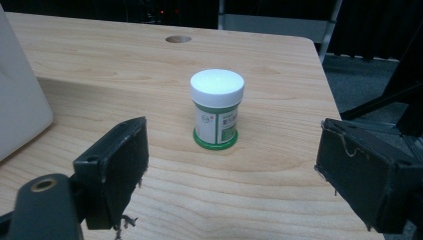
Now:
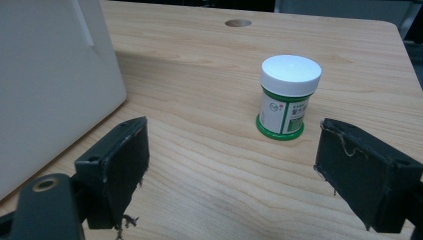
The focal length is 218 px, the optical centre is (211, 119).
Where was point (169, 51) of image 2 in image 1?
[105, 68]
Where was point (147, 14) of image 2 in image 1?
[82, 30]
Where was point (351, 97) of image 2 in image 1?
[279, 104]
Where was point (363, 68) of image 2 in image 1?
[288, 78]
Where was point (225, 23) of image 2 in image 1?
[166, 39]
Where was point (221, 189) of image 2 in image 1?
[158, 206]
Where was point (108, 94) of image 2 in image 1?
[28, 118]
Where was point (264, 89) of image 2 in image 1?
[195, 103]
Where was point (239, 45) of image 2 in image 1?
[179, 60]
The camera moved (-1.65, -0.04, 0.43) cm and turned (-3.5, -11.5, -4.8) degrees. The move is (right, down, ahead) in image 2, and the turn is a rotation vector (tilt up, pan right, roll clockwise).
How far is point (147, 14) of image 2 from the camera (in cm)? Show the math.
Same point in image 1: (82, 30)
Lens distortion: small
With the camera's turn undone = (82, 30) rotated by (3.5, 11.5, 4.8) degrees = (140, 15)
Parallax in x = 140 − 147 = -7 px, too small to triangulate
Depth ≈ 47.4 cm
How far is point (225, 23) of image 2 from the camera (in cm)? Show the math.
Same point in image 1: (166, 39)
Lens distortion: small
With the camera's turn undone = (166, 39) rotated by (3.5, 11.5, 4.8) degrees = (217, 23)
Parallax in x = 217 − 225 = -8 px, too small to triangulate
Depth ≈ 40.1 cm
